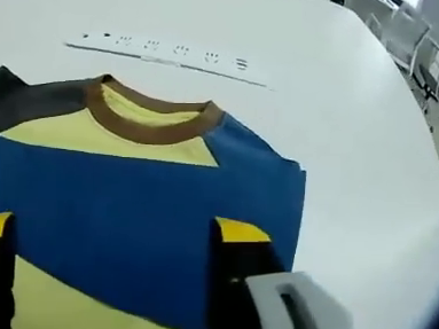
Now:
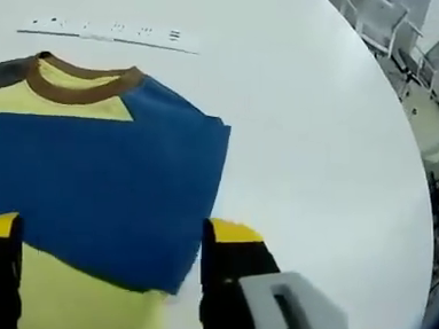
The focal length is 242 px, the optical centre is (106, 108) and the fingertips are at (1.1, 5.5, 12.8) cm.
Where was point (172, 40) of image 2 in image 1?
[240, 70]
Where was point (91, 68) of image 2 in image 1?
[160, 98]
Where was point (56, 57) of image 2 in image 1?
[119, 83]
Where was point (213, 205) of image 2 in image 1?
[293, 257]
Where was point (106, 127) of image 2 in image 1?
[188, 173]
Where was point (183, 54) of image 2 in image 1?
[252, 86]
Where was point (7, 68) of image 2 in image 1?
[62, 91]
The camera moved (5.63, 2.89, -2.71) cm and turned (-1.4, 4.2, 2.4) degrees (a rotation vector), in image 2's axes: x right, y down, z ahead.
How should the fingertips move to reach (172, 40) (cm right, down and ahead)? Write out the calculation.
Match in image 1: (240, 70)
Lens distortion: too large to triangulate
Depth: about 31.2 cm
Right of the camera: about 9.0 cm
Down from the camera: about -9.2 cm
From the fingertips = (right, down, depth) - fingertips = (9.0, -9.2, 31.2) - (1.1, 5.5, 12.8) = (7.9, -14.7, 18.4) cm
Between the fingers? no
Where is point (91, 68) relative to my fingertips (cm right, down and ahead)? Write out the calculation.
Match in image 1: (160, 98)
Lens distortion: small
With the camera's turn undone = (160, 98) rotated by (1.4, -4.2, -2.4) degrees = (141, 90)
Shift in x = 141 - 91 = 50 px
Pixels from centre = 141 - 106 = 35 px
Depth = (focal length * move right - pixels from centre * move ahead) / shift = (242 * 5.63 - 35 * (-2.71)) / 50 = (1362.46 - (-94.85)) / 50 = 1457.31 / 50 = 29.1 cm
Right of the camera = (x - centre x) * depth / focal length = (91 - 106) * 29.1 / 242 = -1.8 cm
Down from the camera = (y - centre y) * depth / focal length = (68 - 108) * 29.1 / 242 = -4.8 cm
From the fingertips = (right, down, depth) - fingertips = (-1.8, -4.8, 29.1) - (1.1, 5.5, 12.8) = (-2.9, -10.3, 16.3) cm
Between the fingers? no
